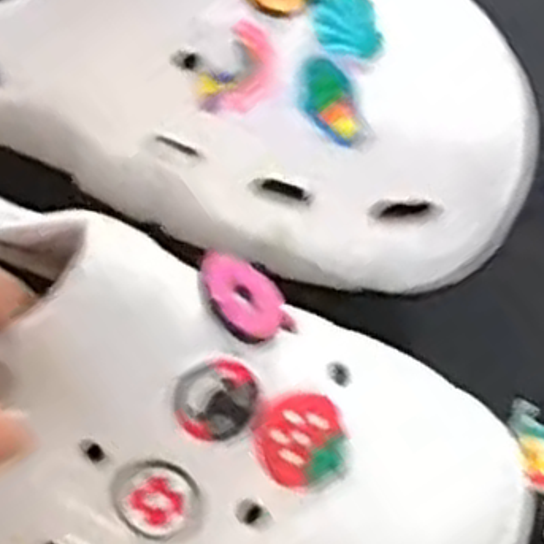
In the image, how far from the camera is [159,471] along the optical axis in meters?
0.303

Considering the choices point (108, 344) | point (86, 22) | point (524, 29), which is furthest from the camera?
point (524, 29)

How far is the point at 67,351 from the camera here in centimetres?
29.6

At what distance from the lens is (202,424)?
298 mm

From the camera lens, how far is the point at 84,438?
307 mm

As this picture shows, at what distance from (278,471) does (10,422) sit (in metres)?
0.073

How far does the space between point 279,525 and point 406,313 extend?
0.133 metres

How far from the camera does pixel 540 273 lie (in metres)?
0.430

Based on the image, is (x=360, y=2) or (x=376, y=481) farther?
(x=360, y=2)

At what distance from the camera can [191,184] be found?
1.221 feet

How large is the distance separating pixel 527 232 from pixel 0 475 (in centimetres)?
21.9

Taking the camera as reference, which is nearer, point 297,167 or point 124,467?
point 124,467

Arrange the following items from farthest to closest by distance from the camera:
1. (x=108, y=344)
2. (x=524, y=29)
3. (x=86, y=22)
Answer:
(x=524, y=29), (x=86, y=22), (x=108, y=344)

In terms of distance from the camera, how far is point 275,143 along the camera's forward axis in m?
0.359

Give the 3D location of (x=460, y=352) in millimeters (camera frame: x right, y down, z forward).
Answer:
(67, 29, 418)

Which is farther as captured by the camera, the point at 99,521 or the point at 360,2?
the point at 360,2

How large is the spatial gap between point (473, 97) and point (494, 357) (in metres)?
0.100

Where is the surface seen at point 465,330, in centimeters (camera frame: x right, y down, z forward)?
(6.9, 2.1, 42.1)

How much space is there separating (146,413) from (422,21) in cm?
16.0

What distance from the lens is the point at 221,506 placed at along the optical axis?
0.305 meters

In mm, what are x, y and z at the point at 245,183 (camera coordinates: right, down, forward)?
(-9, -28, 368)

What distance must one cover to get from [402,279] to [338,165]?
54 mm

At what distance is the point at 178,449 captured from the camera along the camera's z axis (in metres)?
0.301
